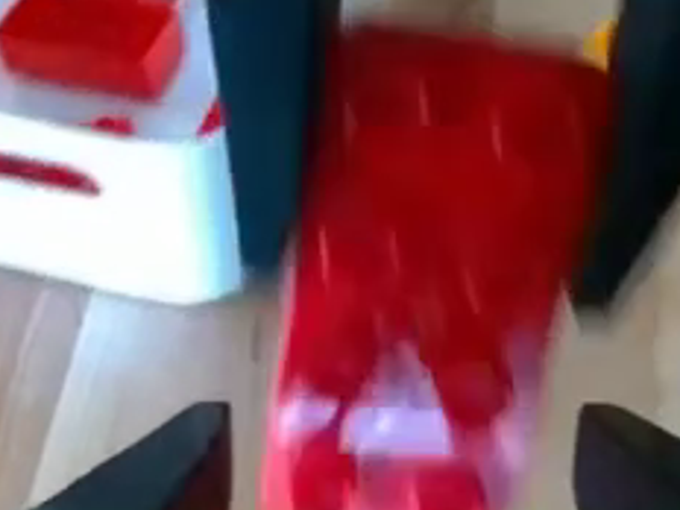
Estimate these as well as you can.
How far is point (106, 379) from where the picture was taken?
300 mm
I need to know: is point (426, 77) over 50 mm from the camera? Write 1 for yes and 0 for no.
1
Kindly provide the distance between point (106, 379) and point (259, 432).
53 mm
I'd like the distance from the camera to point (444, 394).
105 mm
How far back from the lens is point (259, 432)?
287 mm
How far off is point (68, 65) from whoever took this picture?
357 mm
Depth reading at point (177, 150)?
251 mm
